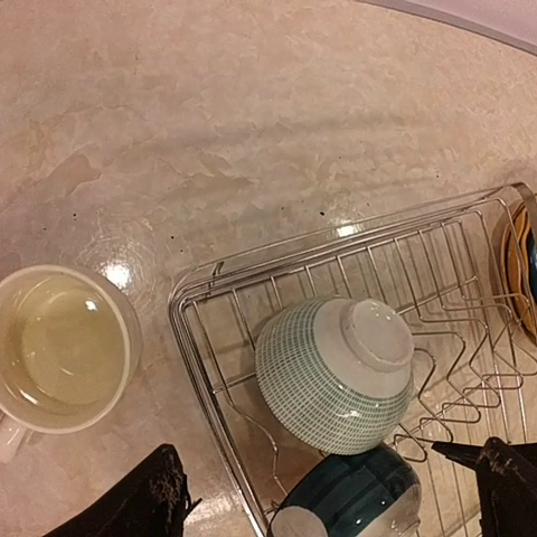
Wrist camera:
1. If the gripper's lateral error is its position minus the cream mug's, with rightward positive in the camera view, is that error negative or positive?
positive
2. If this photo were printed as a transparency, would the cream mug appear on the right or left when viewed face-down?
right
